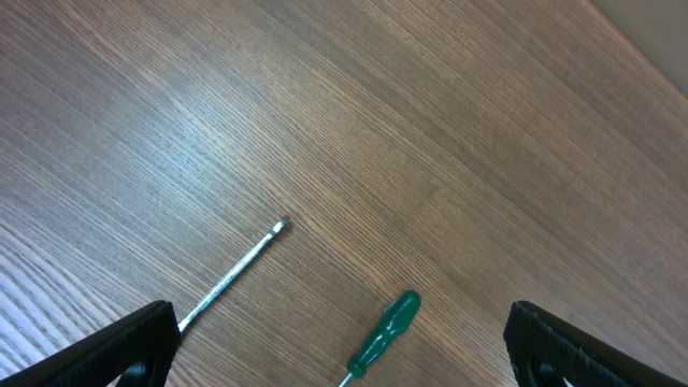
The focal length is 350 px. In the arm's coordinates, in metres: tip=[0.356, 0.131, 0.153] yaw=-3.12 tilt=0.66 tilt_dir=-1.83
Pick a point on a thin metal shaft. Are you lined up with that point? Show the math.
Thin metal shaft: pixel (281, 226)
Going straight down, the gripper lands at: (293, 278)
Error right in the image ≈ -0.011 m
Error up in the image ≈ 0.038 m
Image right, in the arm's axes = (cos(yaw), sin(yaw)) = (cos(-3.12), sin(-3.12)) = (-1.000, -0.022)
Image up, in the arm's axes = (-sin(yaw), cos(yaw)) = (0.022, -1.000)
Move = error right * image right + error up * image up = -0.011 * (-1.000, -0.022) + 0.038 * (0.022, -1.000) = (0.012, -0.038) m
New position = tip + move = (0.356, 0.131) + (0.012, -0.038) = (0.368, 0.093) m
Distance to move = sqrt(0.012^2 + (-0.038)^2) = 0.040 m
Lined up (within 0.02 m)? 0.040 >= 0.02, so no
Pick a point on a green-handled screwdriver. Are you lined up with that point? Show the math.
Green-handled screwdriver: pixel (400, 312)
Going straight down, the gripper lands at: (293, 278)
Error right in the image ≈ 0.078 m
Error up in the image ≈ -0.024 m
Image right, in the arm's axes = (cos(yaw), sin(yaw)) = (cos(-3.12), sin(-3.12)) = (-1.000, -0.022)
Image up, in the arm's axes = (-sin(yaw), cos(yaw)) = (0.022, -1.000)
Move = error right * image right + error up * image up = 0.078 * (-1.000, -0.022) + (-0.024) * (0.022, -1.000) = (-0.079, 0.022) m
New position = tip + move = (0.356, 0.131) + (-0.079, 0.022) = (0.277, 0.153) m
Distance to move = sqrt((-0.079)^2 + 0.022^2) = 0.082 m
Lined up (within 0.02 m)? 0.082 >= 0.02, so no
